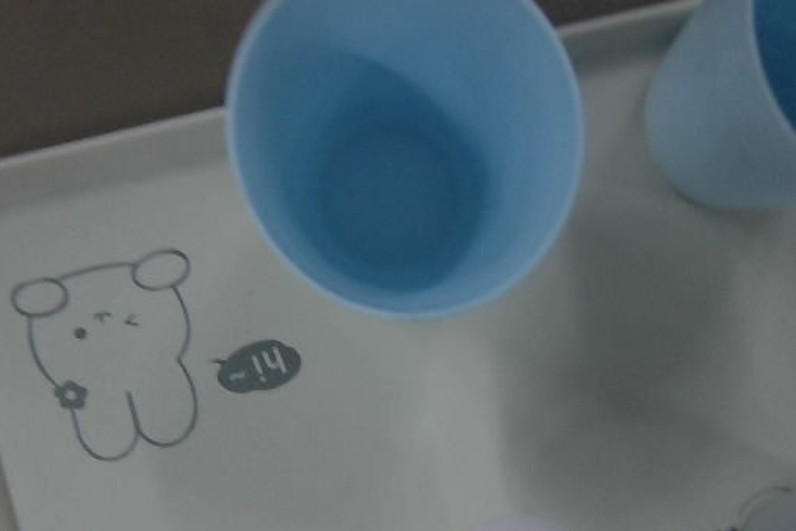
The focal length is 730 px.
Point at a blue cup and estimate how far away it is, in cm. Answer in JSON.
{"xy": [408, 122], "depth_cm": 22.6}
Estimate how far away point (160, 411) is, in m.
0.244
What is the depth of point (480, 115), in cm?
19.8
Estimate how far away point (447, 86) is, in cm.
19.9
